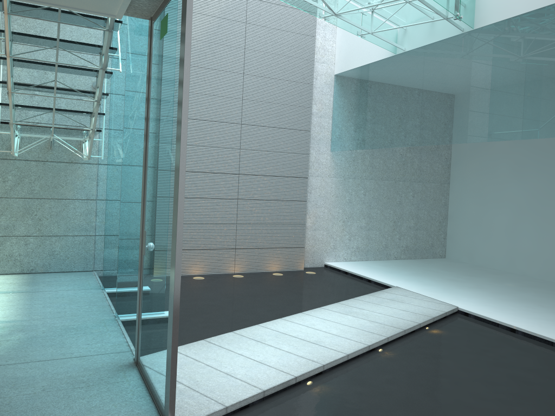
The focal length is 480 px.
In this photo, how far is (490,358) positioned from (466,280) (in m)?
2.71

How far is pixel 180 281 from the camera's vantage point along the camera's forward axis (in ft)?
6.92

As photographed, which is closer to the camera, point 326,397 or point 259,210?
point 326,397

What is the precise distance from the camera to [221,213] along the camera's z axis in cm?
589

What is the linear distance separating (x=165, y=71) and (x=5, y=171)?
347cm

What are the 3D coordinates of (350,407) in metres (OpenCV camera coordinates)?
(0.39, 1.15, 2.55)

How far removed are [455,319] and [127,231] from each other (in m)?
2.99

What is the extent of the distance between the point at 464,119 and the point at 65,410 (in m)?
4.04

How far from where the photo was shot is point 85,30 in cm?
529

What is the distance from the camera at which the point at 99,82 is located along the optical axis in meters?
3.79

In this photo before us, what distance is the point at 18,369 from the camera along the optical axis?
269 centimetres

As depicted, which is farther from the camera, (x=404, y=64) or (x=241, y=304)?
(x=404, y=64)

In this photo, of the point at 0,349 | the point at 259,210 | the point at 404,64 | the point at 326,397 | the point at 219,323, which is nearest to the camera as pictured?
the point at 326,397

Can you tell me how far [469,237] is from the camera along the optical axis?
738 cm

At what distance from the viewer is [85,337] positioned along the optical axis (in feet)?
10.7

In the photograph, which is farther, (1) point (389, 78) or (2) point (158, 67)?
(1) point (389, 78)

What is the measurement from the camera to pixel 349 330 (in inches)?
146

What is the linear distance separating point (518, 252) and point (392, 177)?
201cm

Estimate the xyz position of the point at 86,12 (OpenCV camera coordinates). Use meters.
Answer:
(-1.04, -0.98, 2.62)

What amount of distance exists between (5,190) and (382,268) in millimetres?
4667

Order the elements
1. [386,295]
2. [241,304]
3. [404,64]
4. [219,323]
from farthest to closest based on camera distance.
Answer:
[404,64]
[386,295]
[241,304]
[219,323]

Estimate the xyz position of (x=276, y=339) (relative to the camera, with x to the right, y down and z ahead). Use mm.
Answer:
(-10, 1052, 3400)

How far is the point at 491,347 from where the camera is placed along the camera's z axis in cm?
365
